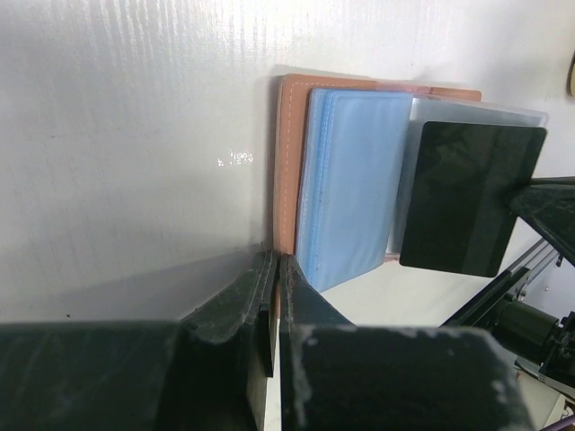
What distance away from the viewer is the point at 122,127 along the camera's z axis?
102mm

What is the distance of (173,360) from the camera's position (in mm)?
34

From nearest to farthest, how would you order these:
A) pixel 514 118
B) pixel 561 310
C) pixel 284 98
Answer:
pixel 284 98 → pixel 514 118 → pixel 561 310

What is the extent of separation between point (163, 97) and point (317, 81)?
0.060 meters

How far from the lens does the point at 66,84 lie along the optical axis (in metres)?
0.090

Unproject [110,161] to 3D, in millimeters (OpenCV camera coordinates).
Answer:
(-52, -17, 103)

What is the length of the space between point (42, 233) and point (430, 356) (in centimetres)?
10.5

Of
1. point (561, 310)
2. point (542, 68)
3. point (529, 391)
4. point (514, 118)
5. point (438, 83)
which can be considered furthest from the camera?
point (529, 391)

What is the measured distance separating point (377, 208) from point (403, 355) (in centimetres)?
14.9

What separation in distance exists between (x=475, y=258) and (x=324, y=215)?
0.092m

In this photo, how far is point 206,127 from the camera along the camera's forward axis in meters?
0.119

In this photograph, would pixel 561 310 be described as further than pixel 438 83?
Yes

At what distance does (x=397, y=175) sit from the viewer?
17.6 cm

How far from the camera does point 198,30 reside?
0.350 ft

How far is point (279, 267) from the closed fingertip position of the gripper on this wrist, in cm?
2.3

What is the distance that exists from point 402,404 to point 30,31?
107 millimetres

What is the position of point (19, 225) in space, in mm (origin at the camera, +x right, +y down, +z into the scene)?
(-72, 2, 94)

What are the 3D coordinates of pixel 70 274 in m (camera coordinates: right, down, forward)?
(-0.066, 0.017, 0.106)

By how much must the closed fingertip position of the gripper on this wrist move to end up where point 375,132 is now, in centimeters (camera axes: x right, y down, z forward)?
(4.3, -5.4, 0.4)

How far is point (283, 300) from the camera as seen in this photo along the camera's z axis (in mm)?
92

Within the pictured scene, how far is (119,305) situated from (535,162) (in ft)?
0.611

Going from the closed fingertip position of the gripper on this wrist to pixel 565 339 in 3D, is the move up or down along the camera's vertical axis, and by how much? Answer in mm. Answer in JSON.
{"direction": "down", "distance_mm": 117}

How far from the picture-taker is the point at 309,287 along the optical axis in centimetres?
10.0

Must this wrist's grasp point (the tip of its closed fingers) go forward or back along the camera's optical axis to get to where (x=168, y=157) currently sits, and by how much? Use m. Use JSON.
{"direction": "back", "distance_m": 0.036}

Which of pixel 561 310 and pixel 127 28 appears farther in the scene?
pixel 561 310

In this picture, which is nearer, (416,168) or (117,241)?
(117,241)

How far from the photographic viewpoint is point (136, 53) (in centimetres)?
9.8
